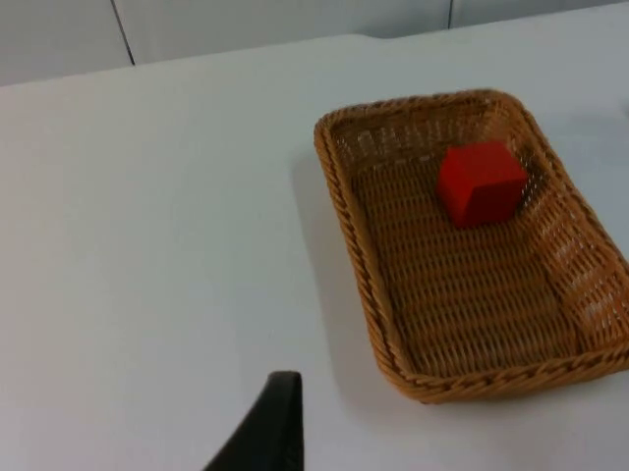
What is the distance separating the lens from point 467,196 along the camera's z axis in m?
0.48

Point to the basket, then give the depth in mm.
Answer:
[344,226], 448 mm

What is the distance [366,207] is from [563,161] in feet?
0.67

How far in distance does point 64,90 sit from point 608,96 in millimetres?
603

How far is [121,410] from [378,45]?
20.34 inches

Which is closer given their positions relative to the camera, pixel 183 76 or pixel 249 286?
pixel 249 286

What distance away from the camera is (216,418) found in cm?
42.2

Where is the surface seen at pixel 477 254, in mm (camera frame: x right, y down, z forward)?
(128, 7, 489)

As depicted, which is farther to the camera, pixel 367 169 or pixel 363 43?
pixel 363 43

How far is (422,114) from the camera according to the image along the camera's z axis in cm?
55.2

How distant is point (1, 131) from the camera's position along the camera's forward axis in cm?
65.4

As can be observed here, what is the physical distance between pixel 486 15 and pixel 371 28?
15.2 cm

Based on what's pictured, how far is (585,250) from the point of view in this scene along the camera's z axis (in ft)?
1.46

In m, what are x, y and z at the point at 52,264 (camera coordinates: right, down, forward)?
(-0.229, 0.016, 0.523)

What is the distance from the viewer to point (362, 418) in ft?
1.37

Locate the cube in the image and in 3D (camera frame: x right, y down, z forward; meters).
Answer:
(481, 183), at (0.127, -0.049, 0.470)

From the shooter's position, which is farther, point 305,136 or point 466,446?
point 305,136

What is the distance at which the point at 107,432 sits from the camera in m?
0.42

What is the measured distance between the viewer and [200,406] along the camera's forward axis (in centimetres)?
42.8
